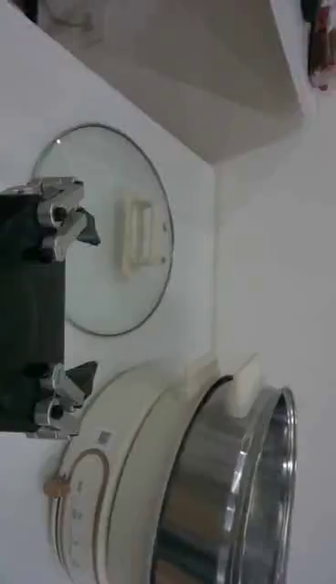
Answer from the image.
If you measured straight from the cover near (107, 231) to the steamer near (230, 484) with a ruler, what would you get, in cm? Roughly 32.3 cm.
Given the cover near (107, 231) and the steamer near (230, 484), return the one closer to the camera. The steamer, I think.
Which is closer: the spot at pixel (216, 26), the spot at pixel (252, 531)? That's the spot at pixel (252, 531).
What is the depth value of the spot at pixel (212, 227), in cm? 70.6 cm, roughly.
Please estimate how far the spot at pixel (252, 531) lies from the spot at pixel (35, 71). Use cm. 65.0 cm
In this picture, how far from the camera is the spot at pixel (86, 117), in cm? 37.6 cm or so.
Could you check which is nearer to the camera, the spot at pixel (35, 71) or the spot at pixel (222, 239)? The spot at pixel (35, 71) is nearer.
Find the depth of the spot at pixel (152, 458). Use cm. I'd say 30.1 cm.
